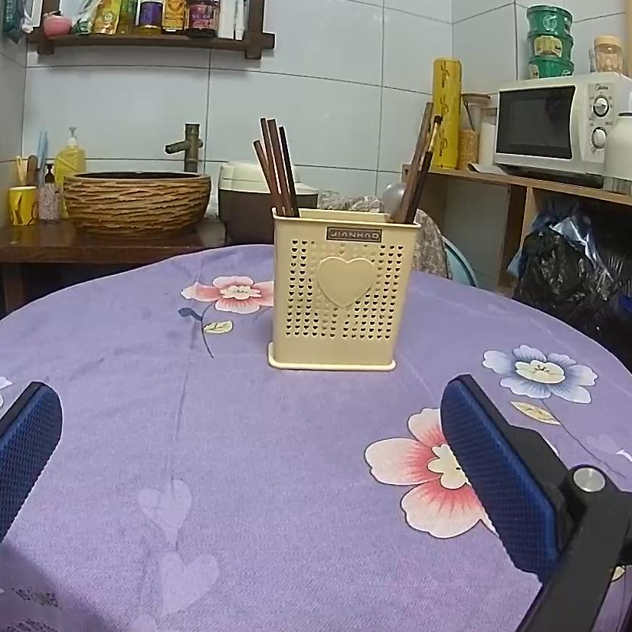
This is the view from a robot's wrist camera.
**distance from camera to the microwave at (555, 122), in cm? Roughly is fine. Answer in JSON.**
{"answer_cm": 97}

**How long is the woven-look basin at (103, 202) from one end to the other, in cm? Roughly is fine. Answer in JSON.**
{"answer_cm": 34}

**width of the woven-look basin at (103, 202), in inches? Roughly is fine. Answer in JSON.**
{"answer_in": 6}

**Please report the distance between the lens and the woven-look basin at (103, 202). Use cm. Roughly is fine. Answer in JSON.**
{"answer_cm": 102}

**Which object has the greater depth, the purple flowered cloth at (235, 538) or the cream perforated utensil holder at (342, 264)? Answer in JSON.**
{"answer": "cream perforated utensil holder"}

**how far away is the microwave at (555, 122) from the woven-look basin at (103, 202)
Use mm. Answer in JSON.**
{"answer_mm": 1111}

